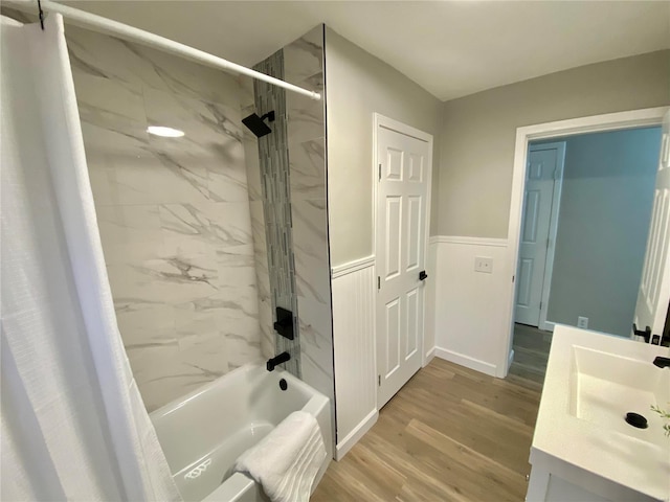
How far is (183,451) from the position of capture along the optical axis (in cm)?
151

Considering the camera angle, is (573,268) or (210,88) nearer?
(210,88)

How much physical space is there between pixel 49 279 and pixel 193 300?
3.35 feet

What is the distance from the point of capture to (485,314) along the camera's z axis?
224cm

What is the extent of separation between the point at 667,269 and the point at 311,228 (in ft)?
4.82

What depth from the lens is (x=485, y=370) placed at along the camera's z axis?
2.31 meters

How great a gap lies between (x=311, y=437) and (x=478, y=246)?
1.86m

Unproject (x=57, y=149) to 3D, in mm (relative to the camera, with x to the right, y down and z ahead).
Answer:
(-635, -233, 608)

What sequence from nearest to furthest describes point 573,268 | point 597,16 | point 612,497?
point 612,497 → point 597,16 → point 573,268

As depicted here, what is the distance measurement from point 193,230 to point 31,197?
39.0 inches

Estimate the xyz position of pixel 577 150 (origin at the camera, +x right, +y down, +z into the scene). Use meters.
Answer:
(2.47, -1.03, 2.71)

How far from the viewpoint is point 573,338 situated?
129cm

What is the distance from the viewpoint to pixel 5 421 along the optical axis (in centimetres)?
57

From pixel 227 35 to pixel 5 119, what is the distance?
1.10 m

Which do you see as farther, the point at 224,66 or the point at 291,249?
the point at 291,249

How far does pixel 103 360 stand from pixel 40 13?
804 mm

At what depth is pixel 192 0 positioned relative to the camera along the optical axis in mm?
1078

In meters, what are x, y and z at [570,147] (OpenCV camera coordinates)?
(2.43, -1.07, 2.75)

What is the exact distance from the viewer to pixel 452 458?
1573 mm

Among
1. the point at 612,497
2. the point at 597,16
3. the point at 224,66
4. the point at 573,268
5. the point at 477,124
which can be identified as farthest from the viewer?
the point at 573,268

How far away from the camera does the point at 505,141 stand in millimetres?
2006

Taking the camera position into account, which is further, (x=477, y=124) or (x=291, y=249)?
(x=477, y=124)

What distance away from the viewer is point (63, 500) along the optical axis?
64cm
